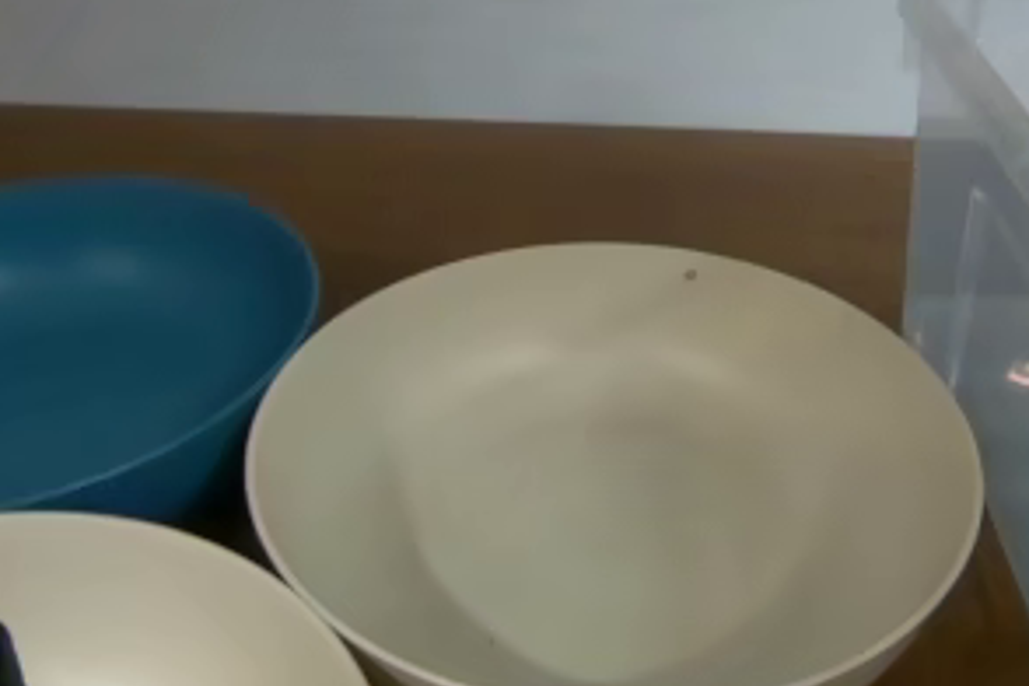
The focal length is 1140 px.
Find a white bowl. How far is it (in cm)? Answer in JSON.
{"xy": [621, 470], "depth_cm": 37.6}
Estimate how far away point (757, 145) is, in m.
0.615
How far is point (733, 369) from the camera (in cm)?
39.9
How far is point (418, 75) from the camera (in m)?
0.627
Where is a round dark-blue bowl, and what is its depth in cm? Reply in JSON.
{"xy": [5, 351], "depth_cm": 43.0}
